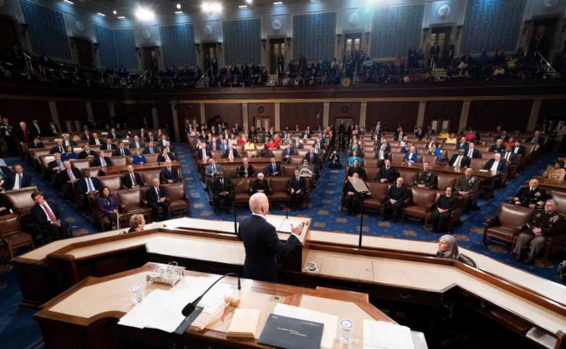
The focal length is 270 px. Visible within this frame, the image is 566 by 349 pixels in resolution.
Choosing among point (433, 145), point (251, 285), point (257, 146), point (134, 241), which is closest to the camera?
point (251, 285)

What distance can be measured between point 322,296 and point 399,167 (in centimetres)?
661

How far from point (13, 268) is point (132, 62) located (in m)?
20.0

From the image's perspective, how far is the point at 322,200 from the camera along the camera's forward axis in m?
7.75

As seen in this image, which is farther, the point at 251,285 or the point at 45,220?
the point at 45,220

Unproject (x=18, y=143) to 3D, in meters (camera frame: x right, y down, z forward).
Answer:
(-10.90, -1.28, 10.98)

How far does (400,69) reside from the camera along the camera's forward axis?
49.9ft

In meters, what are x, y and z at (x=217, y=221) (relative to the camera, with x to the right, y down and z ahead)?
(-1.02, 0.74, 4.16)

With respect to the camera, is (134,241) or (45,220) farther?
(45,220)

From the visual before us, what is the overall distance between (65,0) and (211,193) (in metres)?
18.6

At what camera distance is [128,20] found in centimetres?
1950

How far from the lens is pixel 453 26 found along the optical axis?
15.5 metres

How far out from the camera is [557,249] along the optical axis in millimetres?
4512

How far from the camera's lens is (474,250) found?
16.9 feet

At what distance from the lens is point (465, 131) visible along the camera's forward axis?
13266 mm

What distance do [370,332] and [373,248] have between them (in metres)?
1.50

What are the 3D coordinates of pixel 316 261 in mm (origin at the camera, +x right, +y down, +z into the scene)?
(357, 934, 2854)

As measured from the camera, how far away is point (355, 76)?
50.6 feet

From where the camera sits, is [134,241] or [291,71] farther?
[291,71]

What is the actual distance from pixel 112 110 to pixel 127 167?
12.9 meters

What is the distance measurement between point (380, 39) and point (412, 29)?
72.4 inches

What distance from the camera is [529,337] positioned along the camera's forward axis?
197 centimetres

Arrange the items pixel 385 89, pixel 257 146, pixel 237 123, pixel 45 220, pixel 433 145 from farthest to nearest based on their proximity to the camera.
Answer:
pixel 237 123
pixel 385 89
pixel 257 146
pixel 433 145
pixel 45 220
